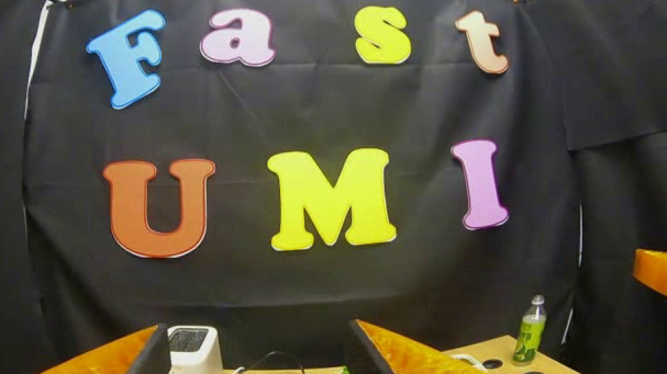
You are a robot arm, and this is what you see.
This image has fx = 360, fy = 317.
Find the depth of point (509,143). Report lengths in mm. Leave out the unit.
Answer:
1071
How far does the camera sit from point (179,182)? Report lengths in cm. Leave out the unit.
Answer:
88.2
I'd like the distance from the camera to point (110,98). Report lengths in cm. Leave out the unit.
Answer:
86.3
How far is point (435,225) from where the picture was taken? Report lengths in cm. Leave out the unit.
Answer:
99.0
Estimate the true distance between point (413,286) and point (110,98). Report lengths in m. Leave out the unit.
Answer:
1.095
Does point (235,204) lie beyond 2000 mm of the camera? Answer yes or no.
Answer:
no
